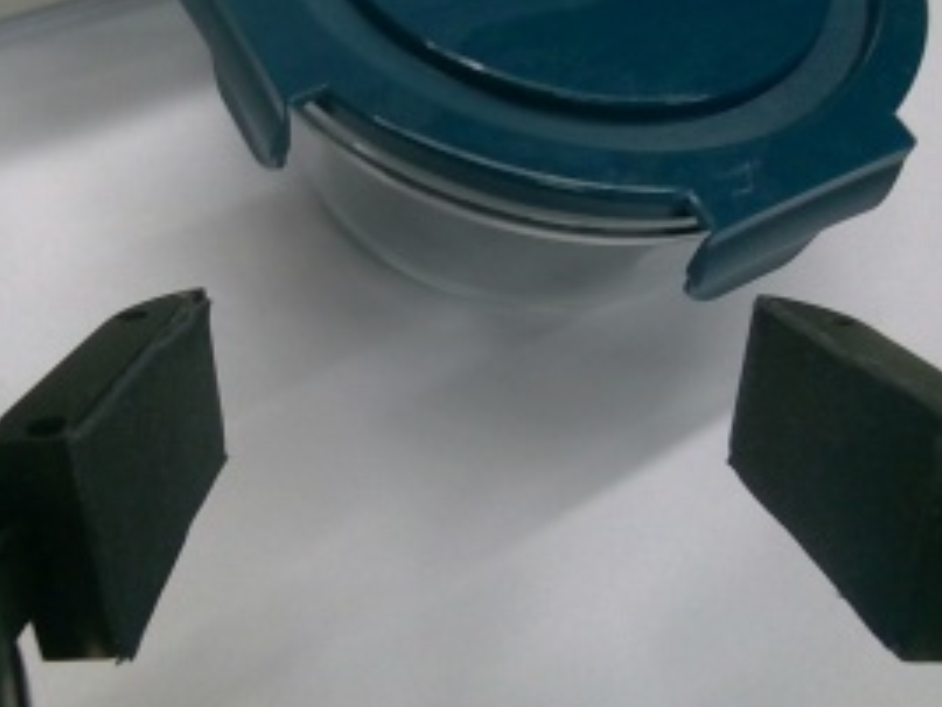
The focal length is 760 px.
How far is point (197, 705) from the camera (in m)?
0.144
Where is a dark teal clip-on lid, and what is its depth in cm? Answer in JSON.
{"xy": [632, 82], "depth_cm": 13.7}
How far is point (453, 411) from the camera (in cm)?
17.8
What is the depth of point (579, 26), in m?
0.142
